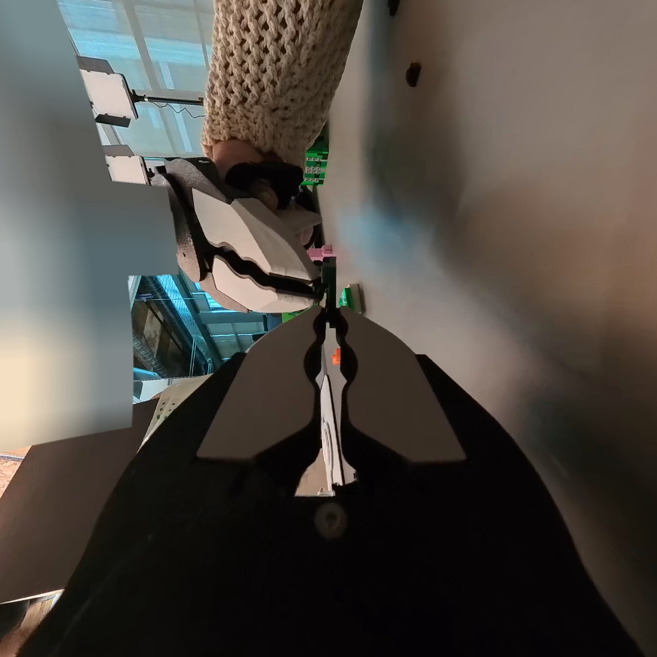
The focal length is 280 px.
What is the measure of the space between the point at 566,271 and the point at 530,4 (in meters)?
0.084

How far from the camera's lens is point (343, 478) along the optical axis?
0.399 metres

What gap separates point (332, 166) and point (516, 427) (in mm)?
392

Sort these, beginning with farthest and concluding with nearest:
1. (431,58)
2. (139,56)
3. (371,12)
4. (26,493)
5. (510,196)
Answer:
(139,56) > (26,493) > (371,12) > (431,58) > (510,196)

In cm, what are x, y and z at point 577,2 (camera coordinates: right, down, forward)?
(6.5, -8.5, 7.2)

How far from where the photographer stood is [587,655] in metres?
0.036

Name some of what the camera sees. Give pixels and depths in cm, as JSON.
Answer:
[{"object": "grey table", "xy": [498, 320], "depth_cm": 10.3}]

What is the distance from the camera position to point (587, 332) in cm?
7.3

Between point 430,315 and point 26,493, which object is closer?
point 430,315

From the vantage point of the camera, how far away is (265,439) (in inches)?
2.65

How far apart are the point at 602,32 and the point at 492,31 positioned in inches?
1.90

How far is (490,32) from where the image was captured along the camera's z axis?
100mm

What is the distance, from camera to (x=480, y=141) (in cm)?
10.8

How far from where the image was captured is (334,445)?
44.1 cm

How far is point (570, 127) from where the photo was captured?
75 mm

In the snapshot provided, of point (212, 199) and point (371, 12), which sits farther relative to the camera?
point (371, 12)

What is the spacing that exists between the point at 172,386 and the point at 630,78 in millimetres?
691

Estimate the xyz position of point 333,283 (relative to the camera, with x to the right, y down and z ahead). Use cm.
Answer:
(0.2, -2.1, 12.8)
